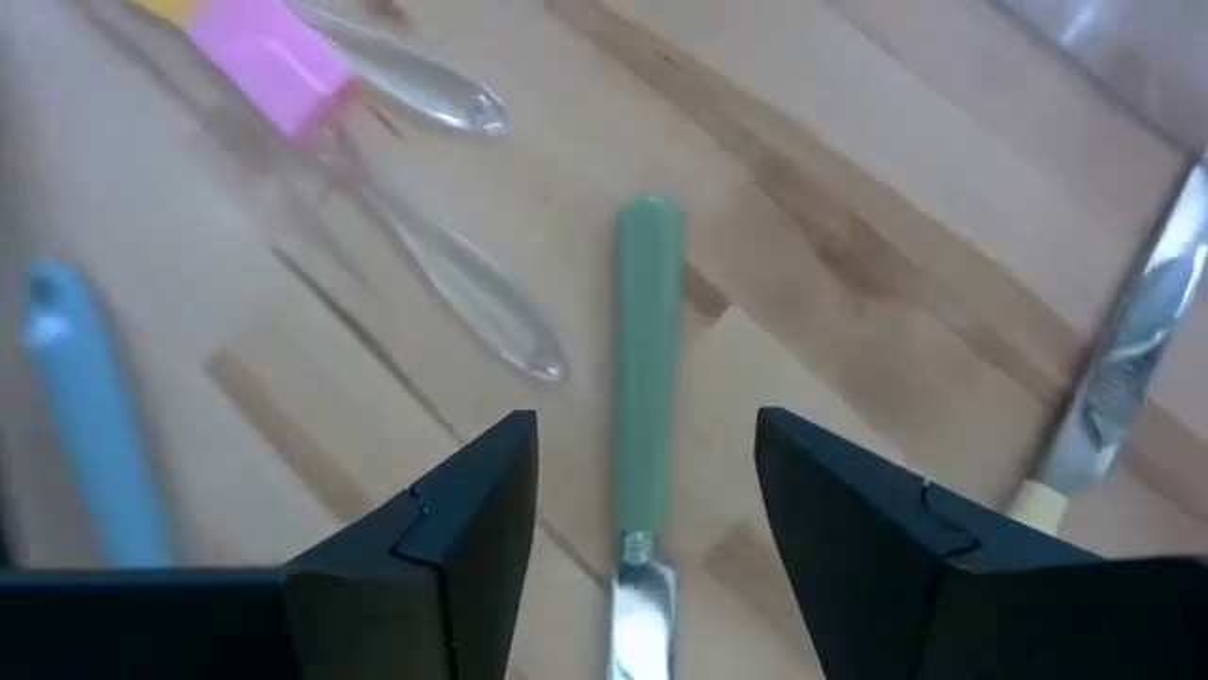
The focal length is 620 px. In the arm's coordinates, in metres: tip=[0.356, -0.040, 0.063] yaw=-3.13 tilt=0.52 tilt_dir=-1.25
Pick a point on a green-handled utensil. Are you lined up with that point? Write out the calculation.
Green-handled utensil: at (644, 323)
Going straight down, the gripper lands at: (677, 430)
Gap right in the image ~ -0.010 m
Gap up in the image ~ 0.031 m
Image right, in the arm's axes = (cos(yaw), sin(yaw)) = (cos(-3.13), sin(-3.13)) = (-1.000, -0.012)
Image up, in the arm's axes = (-sin(yaw), cos(yaw)) = (0.012, -1.000)
Move = gap right * image right + gap up * image up = -0.010 * (-1.000, -0.012) + 0.031 * (0.012, -1.000) = (0.010, -0.031) m
Goal = tip + move = (0.356, -0.040) + (0.010, -0.031) = (0.366, -0.071) m
Length of the move = sqrt(0.010**2 + (-0.031)**2) = 0.033 m
Lined up (within 0.02 m)? 0.033 >= 0.02, so no
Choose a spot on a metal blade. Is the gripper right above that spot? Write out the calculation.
Metal blade: at (1133, 359)
Going straight down, the gripper lands at: (677, 430)
Gap right in the image ~ 0.124 m
Gap up in the image ~ 0.019 m
Image right, in the arm's axes = (cos(yaw), sin(yaw)) = (cos(-3.13), sin(-3.13)) = (-1.000, -0.012)
Image up, in the arm's axes = (-sin(yaw), cos(yaw)) = (0.012, -1.000)
Move = gap right * image right + gap up * image up = 0.124 * (-1.000, -0.012) + 0.019 * (0.012, -1.000) = (-0.124, -0.020) m
Goal = tip + move = (0.356, -0.040) + (-0.124, -0.020) = (0.232, -0.060) m
Length of the move = sqrt((-0.124)**2 + (-0.020)**2) = 0.126 m
Lined up (within 0.02 m)? 0.126 >= 0.02, so no
